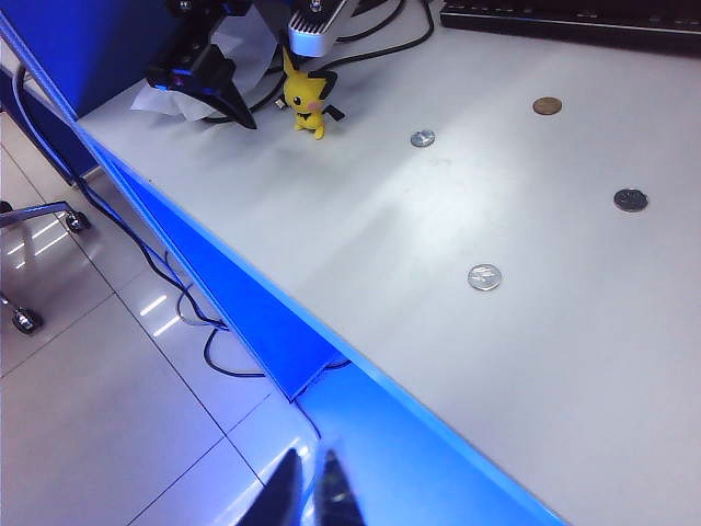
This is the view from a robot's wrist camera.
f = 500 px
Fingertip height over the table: 15 cm
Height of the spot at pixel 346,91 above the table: 0 cm
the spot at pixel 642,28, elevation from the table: 2 cm
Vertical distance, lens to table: 25 cm
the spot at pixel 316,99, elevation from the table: 3 cm
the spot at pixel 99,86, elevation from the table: 2 cm
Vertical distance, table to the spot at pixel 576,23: 2 cm
